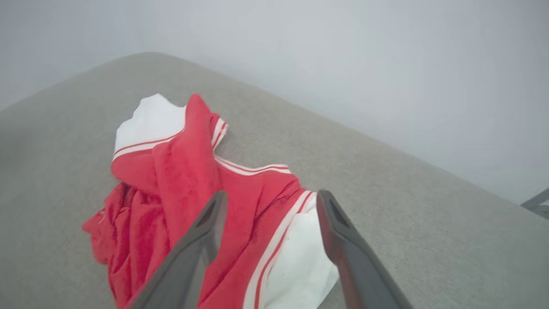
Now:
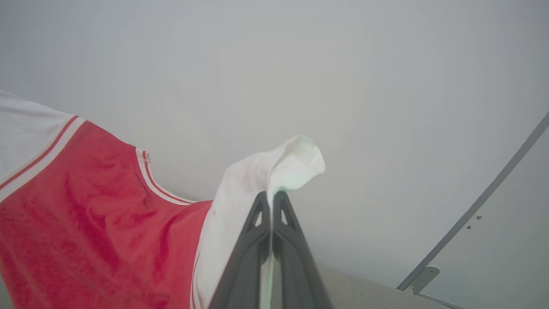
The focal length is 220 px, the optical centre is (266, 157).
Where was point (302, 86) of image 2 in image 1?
out of view
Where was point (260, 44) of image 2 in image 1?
out of view
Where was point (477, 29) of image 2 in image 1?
out of view
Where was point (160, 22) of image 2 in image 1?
out of view
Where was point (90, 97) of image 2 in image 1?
out of view
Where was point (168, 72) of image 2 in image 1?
out of view
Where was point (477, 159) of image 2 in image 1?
out of view
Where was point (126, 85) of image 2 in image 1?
out of view
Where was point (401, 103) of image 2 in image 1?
out of view
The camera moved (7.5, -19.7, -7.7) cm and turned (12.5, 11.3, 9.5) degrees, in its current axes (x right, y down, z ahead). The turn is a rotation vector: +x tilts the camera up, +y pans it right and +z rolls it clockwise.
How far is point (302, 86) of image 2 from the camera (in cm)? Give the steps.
Match in image 1: out of view, so can't triangulate
Estimated depth ~ 45.5 cm
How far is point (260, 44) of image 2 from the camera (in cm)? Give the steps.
Match in image 1: out of view, so can't triangulate
Estimated depth ~ 43.8 cm
